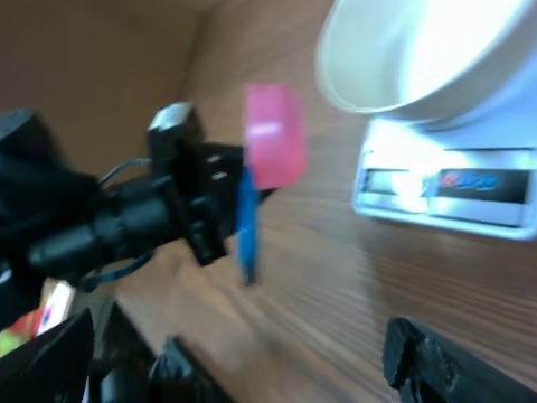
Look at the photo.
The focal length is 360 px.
Operator: In the image from the wrist camera, what shift lines the gripper up on the pink scoop at (274, 130)? (in cm)
Robot: 1.8 centimeters to the right, 1.7 centimeters up
Operator: What is the fingertip distance to the scale at (463, 177)? (in cm)
Robot: 25.1 centimeters
Operator: how far is the pink scoop at (274, 130) in front of gripper along the direction its pointing
(in cm)
Robot: 15.2 centimeters
